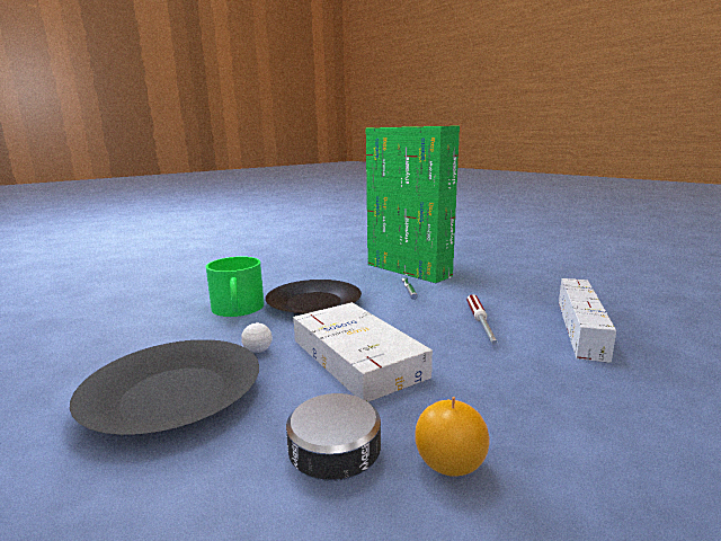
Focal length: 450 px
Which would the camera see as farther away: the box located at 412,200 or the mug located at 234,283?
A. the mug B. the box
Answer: B
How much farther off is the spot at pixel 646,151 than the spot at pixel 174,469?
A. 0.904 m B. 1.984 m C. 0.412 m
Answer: B
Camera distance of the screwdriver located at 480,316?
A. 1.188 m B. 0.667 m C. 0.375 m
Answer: B
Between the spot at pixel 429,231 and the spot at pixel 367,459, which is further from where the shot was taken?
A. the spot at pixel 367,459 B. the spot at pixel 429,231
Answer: B
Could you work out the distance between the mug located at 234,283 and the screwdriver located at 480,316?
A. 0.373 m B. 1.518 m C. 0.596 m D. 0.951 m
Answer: A
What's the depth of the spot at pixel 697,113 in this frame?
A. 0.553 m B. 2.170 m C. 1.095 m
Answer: B
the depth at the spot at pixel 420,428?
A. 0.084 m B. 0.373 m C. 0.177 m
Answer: B
